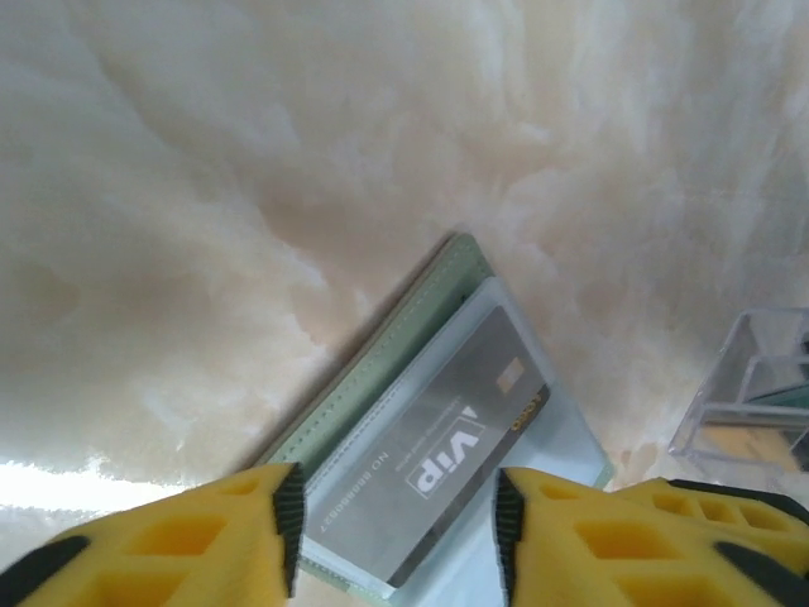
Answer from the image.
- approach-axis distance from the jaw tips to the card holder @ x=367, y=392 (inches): 2.0
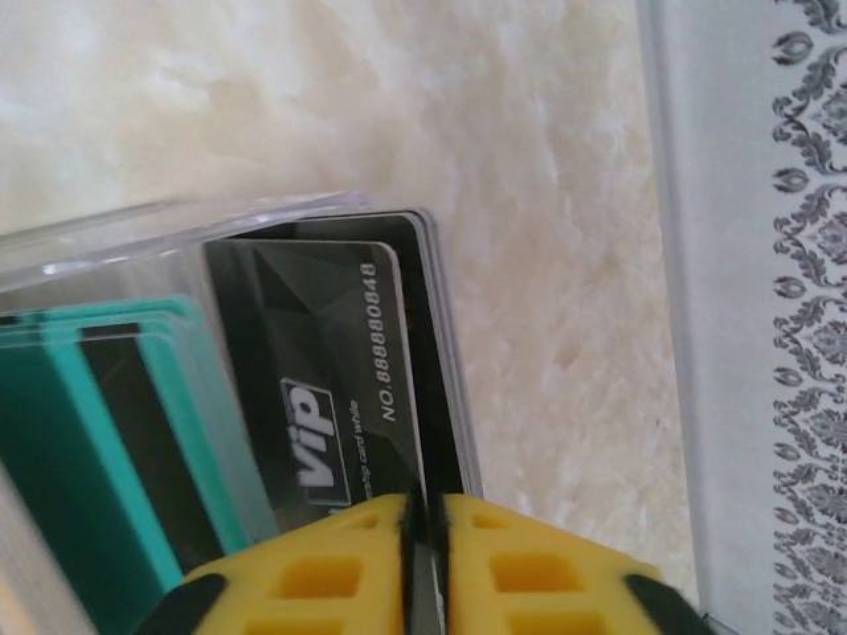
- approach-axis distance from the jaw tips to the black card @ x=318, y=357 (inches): 0.7
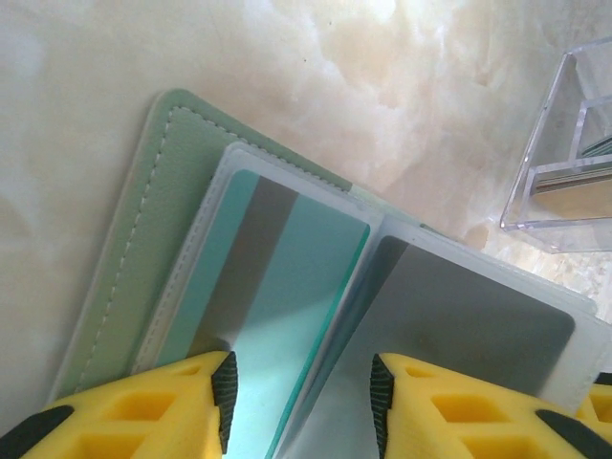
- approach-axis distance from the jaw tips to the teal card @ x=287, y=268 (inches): 0.6
